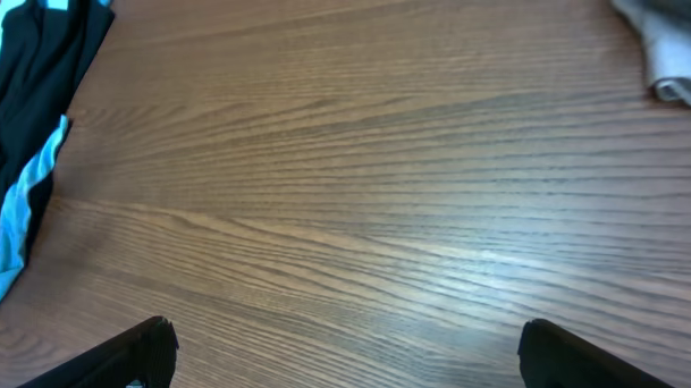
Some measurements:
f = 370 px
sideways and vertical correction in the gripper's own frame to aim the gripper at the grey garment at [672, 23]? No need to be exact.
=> 190 millimeters right / 78 millimeters up
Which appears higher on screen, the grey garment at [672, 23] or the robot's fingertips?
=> the grey garment at [672, 23]
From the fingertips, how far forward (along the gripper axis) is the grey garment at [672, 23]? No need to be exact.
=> 169 millimeters
